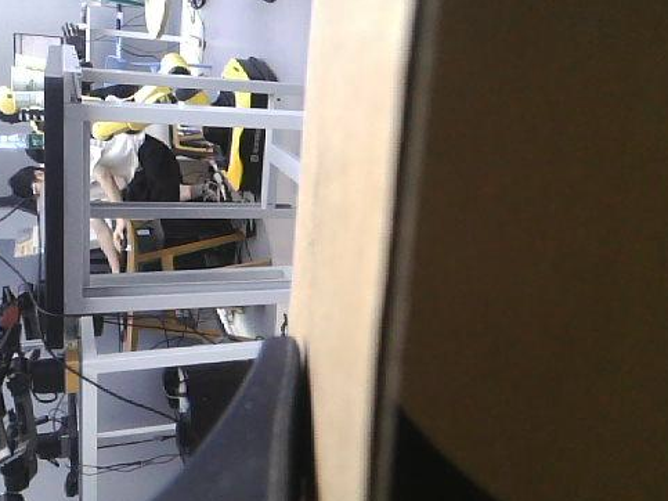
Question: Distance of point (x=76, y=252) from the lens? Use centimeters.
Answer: Maybe 165.6 cm.

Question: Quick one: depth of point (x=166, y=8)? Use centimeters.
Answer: 191.1 cm.

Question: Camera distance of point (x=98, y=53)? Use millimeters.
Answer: Looks like 3635 mm.

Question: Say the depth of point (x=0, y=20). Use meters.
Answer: The camera is 3.787 m from point (x=0, y=20).

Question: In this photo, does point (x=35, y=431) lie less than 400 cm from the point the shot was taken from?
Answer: Yes.

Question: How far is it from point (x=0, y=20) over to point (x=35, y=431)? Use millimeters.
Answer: Best guess: 2868 mm.

